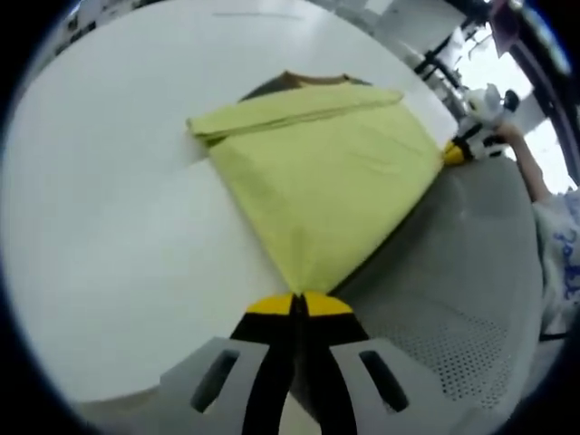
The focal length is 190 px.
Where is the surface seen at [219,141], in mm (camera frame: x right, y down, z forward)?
(-62, -57, 139)

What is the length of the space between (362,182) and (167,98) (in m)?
0.218

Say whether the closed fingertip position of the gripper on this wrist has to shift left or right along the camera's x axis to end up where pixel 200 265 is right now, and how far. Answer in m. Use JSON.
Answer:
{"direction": "left", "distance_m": 0.060}

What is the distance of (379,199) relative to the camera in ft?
0.566

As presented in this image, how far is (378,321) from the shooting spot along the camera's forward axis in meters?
0.142

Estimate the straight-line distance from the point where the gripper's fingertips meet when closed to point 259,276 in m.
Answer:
0.024

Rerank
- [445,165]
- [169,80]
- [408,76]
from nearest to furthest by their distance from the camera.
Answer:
[169,80] < [445,165] < [408,76]

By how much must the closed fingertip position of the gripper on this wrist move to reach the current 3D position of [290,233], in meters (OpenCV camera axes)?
(-0.002, -0.036, 0.009)

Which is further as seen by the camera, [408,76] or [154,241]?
[408,76]

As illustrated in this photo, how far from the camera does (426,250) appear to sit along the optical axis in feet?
0.622

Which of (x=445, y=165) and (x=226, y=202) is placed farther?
(x=445, y=165)

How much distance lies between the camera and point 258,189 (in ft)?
0.450

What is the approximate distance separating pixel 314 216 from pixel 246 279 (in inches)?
2.62

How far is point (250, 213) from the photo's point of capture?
13.1 cm

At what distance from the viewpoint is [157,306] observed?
9.1 cm

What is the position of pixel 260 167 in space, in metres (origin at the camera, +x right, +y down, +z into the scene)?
(-0.028, -0.035, 0.143)

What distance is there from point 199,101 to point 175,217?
121 millimetres

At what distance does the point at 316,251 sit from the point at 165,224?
109mm

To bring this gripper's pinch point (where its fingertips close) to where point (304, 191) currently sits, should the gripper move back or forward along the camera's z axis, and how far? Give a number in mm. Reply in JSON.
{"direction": "forward", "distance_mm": 24}

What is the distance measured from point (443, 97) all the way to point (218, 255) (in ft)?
8.334

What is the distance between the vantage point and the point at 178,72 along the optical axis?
154mm

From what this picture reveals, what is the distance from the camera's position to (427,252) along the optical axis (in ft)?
0.622

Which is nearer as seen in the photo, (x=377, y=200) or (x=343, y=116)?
(x=377, y=200)

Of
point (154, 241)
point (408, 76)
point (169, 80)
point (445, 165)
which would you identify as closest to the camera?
point (154, 241)

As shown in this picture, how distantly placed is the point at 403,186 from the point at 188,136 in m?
0.224

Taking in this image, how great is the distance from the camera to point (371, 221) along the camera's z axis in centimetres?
16.0

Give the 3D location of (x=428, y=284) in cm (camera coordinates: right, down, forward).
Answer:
(15.3, 8.3, 17.5)
